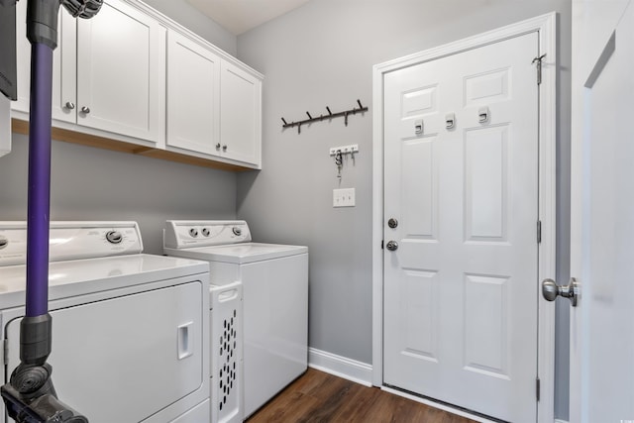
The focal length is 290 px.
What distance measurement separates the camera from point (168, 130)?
1788 mm

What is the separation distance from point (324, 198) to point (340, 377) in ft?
4.06

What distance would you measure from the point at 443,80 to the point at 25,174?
231cm

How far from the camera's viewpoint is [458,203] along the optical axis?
5.47ft

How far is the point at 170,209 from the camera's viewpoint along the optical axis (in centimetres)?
213

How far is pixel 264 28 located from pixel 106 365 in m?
2.54

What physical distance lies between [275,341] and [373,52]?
76.8 inches

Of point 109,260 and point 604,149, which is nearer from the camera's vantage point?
point 604,149

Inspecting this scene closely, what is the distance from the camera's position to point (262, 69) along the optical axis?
2.48 metres

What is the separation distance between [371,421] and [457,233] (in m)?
1.13

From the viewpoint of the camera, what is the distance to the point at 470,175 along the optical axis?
1638mm

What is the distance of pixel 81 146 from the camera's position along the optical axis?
169 cm

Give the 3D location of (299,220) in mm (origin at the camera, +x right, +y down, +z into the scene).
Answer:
(-132, 68, 2250)

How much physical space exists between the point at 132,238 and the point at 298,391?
4.51ft

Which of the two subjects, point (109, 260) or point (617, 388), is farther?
point (109, 260)

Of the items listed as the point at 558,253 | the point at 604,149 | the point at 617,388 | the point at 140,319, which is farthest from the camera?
the point at 558,253

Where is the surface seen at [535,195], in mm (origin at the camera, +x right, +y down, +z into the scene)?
(1092, -79, 1473)

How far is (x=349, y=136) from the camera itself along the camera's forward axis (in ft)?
6.68

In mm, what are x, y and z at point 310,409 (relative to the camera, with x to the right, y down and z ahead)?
(-37, 1133, 1686)

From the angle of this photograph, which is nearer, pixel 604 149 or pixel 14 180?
pixel 604 149

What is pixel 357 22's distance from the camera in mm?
2010

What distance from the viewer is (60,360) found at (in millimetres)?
921

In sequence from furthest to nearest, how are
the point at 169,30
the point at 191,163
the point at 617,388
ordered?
the point at 191,163
the point at 169,30
the point at 617,388
